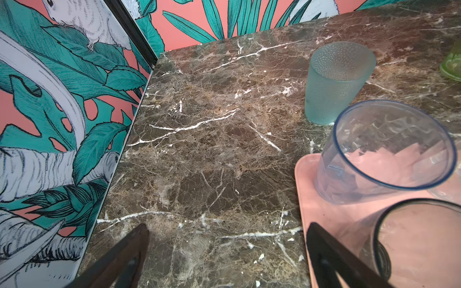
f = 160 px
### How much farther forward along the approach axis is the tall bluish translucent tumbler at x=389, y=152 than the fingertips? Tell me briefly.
The tall bluish translucent tumbler at x=389, y=152 is 3.5 inches ahead.

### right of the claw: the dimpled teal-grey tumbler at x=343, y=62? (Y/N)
Y.

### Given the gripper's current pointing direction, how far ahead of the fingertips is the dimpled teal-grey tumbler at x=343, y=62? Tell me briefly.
7.2 inches ahead.

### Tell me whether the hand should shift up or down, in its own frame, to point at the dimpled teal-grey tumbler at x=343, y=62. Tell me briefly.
The gripper should go up.

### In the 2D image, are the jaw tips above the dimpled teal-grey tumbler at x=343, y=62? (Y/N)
N.

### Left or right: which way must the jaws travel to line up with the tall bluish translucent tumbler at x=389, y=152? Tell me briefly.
Right, as far as I can tell.

